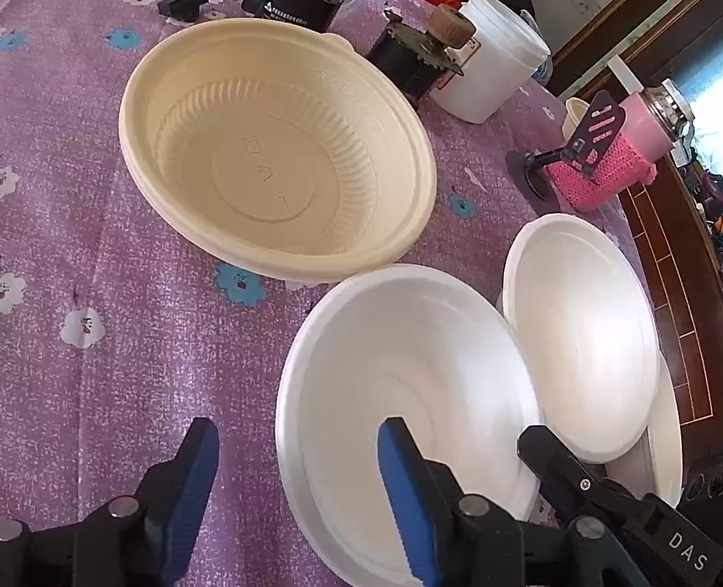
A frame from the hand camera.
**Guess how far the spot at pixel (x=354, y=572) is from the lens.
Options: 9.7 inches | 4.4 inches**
4.4 inches

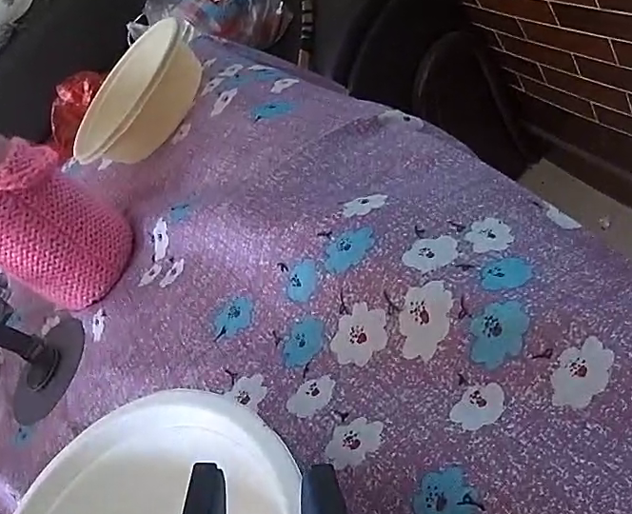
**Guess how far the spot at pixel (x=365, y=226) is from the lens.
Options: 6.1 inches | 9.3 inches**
9.3 inches

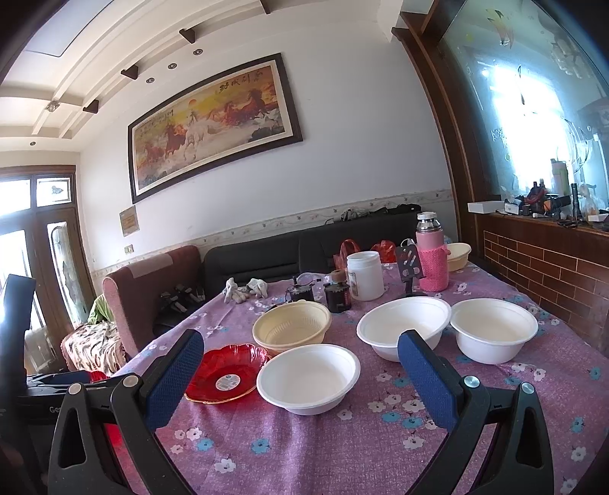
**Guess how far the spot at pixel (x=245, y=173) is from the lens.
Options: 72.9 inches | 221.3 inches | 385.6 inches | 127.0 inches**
72.9 inches

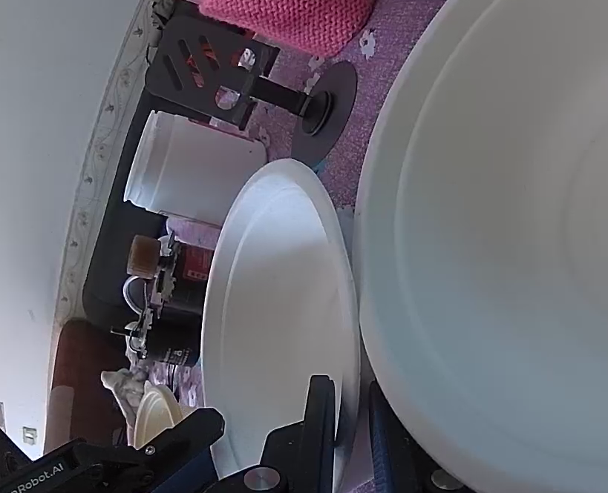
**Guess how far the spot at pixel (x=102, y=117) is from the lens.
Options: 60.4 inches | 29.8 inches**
60.4 inches

